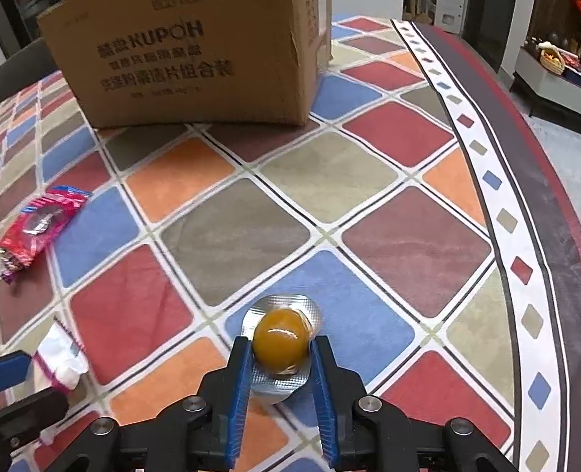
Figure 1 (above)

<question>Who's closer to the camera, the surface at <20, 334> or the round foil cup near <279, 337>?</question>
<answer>the round foil cup near <279, 337></answer>
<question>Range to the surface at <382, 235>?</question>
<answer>~16.7 cm</answer>
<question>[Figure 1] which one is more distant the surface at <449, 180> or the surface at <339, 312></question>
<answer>the surface at <449, 180></answer>
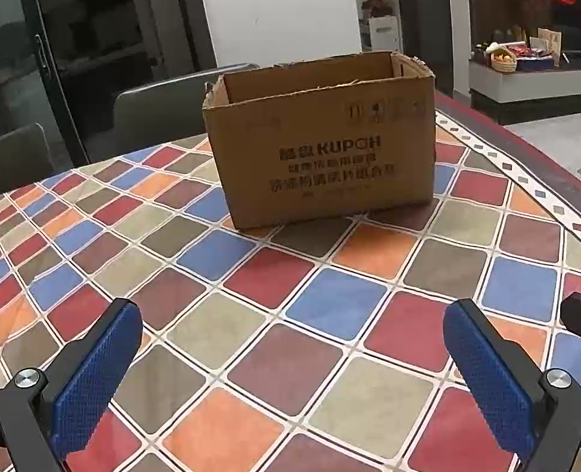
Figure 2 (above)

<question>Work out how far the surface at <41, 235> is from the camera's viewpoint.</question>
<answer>~49.3 cm</answer>
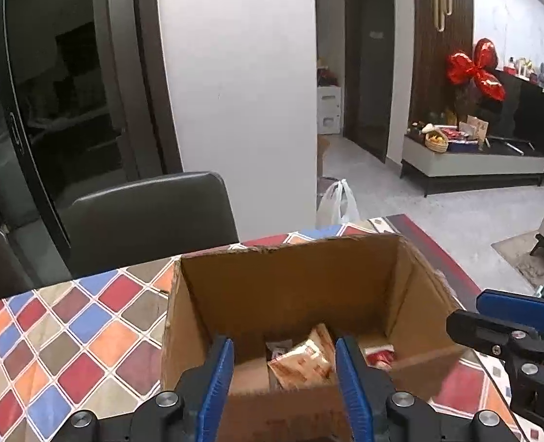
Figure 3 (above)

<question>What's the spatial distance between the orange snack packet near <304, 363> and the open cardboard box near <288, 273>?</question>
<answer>~9.7 cm</answer>
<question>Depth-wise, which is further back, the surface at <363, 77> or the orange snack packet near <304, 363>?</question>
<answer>the surface at <363, 77></answer>
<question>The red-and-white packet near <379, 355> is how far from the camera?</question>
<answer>~30.6 cm</answer>
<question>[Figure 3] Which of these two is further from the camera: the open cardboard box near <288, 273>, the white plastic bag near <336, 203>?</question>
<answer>the white plastic bag</answer>
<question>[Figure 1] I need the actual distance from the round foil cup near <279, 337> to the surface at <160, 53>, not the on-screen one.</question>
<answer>~21.1 cm</answer>
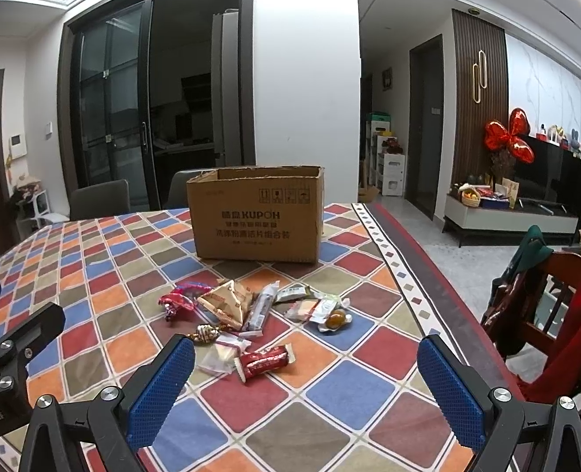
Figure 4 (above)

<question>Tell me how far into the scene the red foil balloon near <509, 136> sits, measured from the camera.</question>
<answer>~180.9 cm</answer>
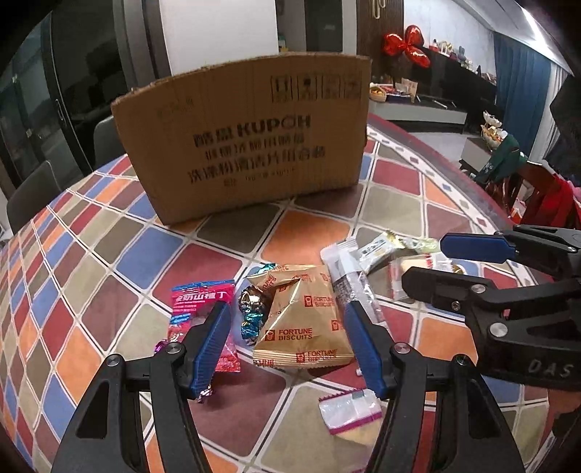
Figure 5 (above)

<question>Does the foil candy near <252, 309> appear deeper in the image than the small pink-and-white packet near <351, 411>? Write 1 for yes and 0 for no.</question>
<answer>1</answer>
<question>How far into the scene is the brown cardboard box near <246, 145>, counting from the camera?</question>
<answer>~17.8 cm</answer>
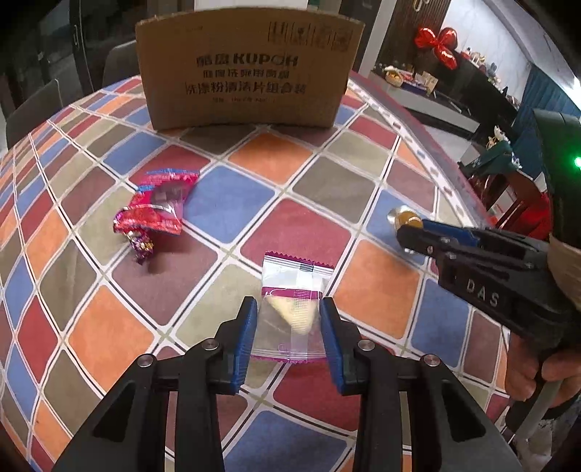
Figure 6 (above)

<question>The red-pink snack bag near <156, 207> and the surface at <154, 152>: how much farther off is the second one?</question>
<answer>~5.7 cm</answer>
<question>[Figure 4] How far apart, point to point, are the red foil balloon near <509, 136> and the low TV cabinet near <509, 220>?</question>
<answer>~80.9 cm</answer>
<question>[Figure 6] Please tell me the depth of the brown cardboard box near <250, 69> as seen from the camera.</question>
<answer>~17.2 cm</answer>
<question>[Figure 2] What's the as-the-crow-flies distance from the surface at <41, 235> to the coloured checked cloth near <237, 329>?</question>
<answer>~40.6 cm</answer>
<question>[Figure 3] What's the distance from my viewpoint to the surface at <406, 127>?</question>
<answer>~219.8 cm</answer>
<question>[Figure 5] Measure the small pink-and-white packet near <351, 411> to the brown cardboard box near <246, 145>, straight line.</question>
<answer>~21.7 cm</answer>
